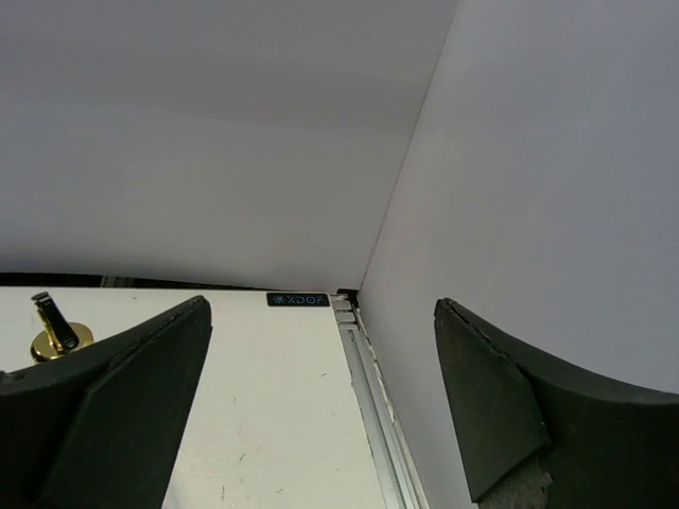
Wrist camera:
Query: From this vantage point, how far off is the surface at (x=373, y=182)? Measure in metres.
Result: 0.634 m
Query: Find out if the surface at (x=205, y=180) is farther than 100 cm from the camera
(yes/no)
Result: no
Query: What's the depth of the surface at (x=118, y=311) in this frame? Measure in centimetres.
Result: 62.4 cm
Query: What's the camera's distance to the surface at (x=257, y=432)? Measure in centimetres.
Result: 52.7 cm
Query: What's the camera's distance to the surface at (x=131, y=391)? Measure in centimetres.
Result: 9.3 cm
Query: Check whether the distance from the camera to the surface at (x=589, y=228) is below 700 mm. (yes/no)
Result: yes
